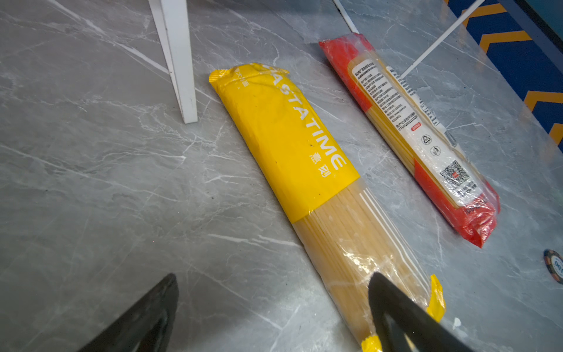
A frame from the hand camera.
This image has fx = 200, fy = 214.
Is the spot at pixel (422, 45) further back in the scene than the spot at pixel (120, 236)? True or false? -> True
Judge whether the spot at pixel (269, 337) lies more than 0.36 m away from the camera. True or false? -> False
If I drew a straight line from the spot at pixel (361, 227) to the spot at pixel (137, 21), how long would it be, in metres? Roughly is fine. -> ~0.30 m
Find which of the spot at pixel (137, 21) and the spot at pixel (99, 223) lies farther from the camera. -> The spot at pixel (137, 21)
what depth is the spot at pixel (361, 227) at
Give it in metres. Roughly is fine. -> ~0.16 m
